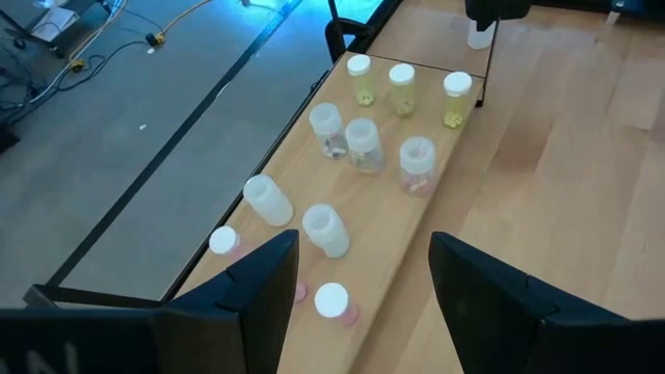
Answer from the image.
The gripper won't move. Which way, right or left in this image, does the white bottle at (x=264, y=196) have to travel to get in line with it? -> Right.
In the camera's frame, what displacement brings the cap at (x=330, y=299) to where the white bottle at (x=264, y=196) is? Give left/right, up/down and forward/back. [mm] -> 65 millimetres to the left; 79 millimetres up; 66 millimetres forward.
